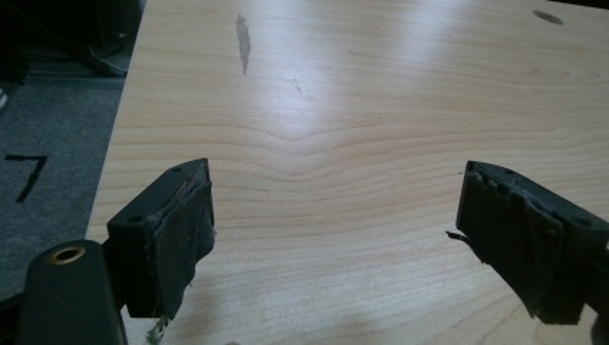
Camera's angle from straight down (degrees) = 43
